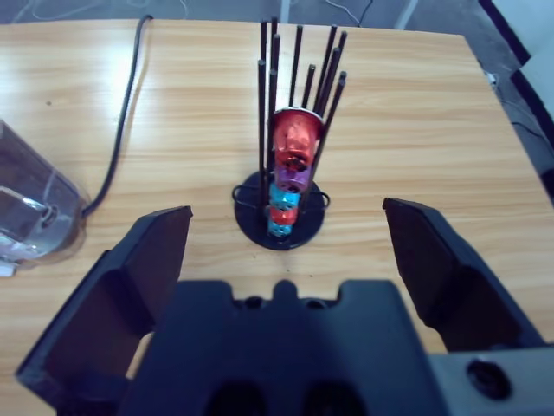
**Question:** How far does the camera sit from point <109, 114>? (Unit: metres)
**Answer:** about 0.344 metres

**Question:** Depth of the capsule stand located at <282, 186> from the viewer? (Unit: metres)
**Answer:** about 0.190 metres

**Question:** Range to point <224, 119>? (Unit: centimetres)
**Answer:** about 36.0 centimetres

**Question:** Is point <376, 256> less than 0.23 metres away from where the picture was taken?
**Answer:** no

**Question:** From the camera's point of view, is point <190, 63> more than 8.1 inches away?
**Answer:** yes

